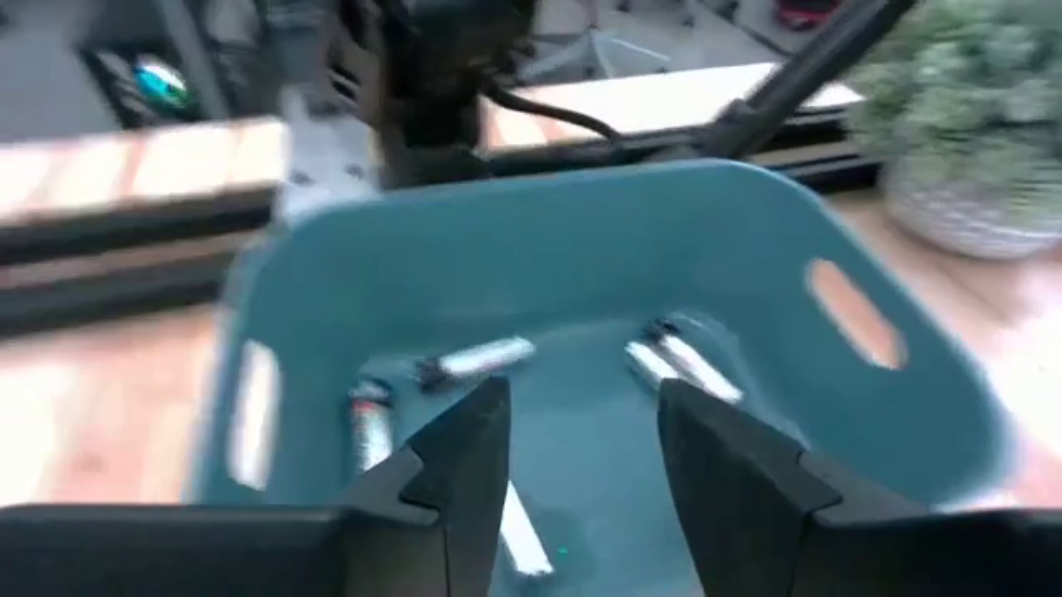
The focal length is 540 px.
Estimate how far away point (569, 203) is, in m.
0.208
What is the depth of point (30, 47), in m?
2.423
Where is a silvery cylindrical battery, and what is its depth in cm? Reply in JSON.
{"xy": [370, 395], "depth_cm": 21.4}
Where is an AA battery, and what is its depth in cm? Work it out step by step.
Position in the image: (488, 357)
Edges: (415, 378), (535, 348)
Apparent span = sqrt((535 - 415)^2 + (378 - 348)^2) = 124 px
Actual span ≈ 5.3 cm
Distance from the camera = focal length * actual span / apparent span = 540 * 5.3 / 124 = 23.1 cm
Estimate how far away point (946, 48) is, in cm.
23.7
